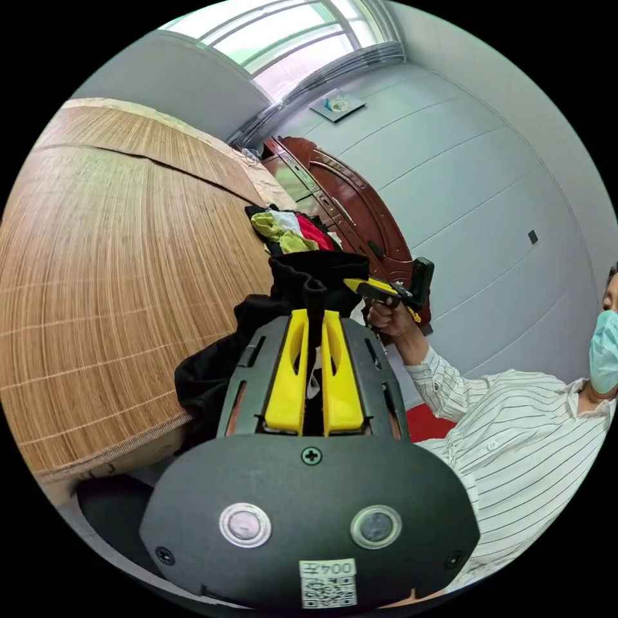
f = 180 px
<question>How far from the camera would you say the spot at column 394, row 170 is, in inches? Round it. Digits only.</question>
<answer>50</answer>
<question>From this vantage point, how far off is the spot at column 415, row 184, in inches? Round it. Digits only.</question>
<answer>48</answer>
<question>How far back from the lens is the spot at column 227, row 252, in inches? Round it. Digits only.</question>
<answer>20</answer>
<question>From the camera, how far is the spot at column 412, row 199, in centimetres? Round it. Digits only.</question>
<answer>127</answer>
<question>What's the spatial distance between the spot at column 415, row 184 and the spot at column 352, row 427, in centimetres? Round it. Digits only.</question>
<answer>192</answer>
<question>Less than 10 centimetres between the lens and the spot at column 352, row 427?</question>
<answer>yes</answer>
